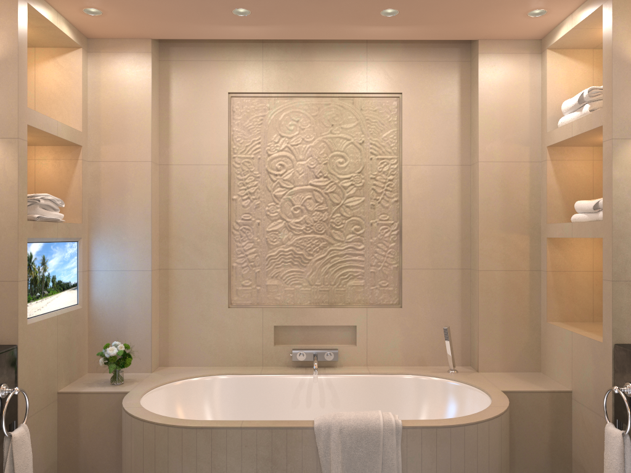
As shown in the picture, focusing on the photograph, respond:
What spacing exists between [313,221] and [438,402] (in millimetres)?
1284

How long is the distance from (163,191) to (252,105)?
76 cm

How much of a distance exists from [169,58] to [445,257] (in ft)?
6.86

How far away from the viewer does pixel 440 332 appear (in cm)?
337

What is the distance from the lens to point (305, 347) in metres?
3.36

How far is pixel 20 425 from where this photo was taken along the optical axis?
2.35 metres

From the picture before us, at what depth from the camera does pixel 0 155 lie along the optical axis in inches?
96.0

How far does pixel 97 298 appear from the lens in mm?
3200

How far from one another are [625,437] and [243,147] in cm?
248

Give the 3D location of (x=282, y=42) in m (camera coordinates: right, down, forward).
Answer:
(-0.20, -1.19, 3.36)

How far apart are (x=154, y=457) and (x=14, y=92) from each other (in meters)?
1.73

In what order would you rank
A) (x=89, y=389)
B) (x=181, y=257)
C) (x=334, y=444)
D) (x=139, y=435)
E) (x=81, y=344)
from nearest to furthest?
(x=334, y=444)
(x=139, y=435)
(x=89, y=389)
(x=81, y=344)
(x=181, y=257)

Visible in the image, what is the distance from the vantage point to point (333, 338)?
3.40m

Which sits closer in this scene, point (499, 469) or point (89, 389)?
point (499, 469)

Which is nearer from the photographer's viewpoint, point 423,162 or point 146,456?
point 146,456

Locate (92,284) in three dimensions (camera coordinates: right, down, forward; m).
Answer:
(-1.31, 0.28, 3.20)

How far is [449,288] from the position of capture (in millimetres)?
3364

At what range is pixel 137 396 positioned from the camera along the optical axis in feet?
8.97

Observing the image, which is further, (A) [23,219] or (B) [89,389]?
(B) [89,389]

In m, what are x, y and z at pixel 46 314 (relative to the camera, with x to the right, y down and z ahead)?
(-1.34, 0.39, 2.72)

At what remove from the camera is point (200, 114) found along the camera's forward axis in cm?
335

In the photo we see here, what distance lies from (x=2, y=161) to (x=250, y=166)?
1.38m

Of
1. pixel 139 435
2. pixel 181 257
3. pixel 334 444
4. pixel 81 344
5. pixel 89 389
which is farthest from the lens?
pixel 181 257
